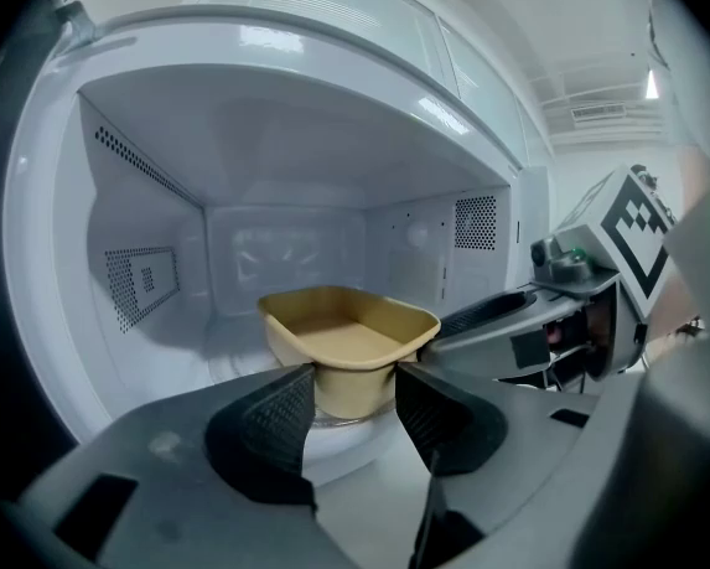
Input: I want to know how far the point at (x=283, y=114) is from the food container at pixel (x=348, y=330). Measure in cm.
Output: ~15.9 centimetres
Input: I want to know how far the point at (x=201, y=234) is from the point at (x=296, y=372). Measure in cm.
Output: ~25.3 centimetres
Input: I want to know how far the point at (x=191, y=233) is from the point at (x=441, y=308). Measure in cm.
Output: ~34.3 centimetres
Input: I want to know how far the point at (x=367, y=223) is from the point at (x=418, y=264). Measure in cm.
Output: ~14.7 centimetres
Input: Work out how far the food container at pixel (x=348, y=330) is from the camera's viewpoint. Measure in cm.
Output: ~16.5 centimetres
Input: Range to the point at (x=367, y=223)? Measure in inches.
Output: ~14.0 inches
